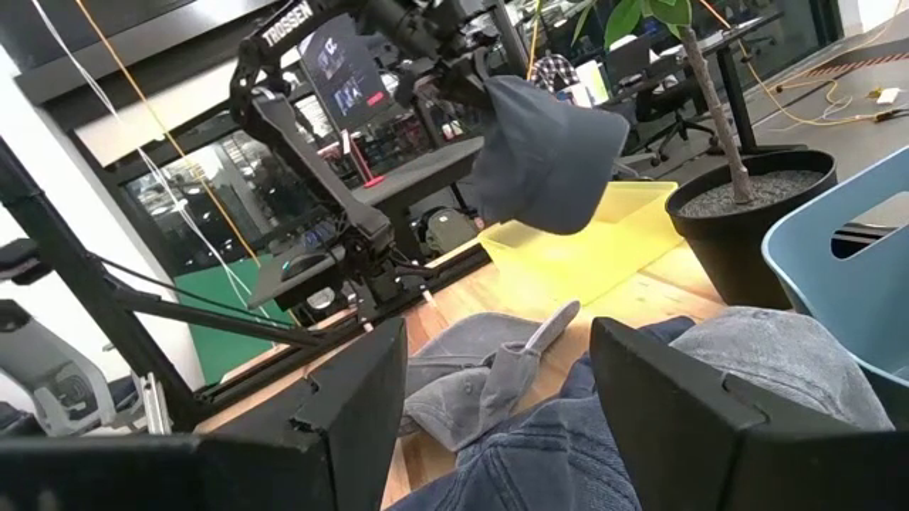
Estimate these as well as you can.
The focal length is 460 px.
Operator: Does a leftward nudge carry the potted plant away from the centre or toward the centre of the image?
Robot: toward the centre
Operator: If the robot was trying to centre the potted plant, did its aim overshoot to the left?
Robot: yes
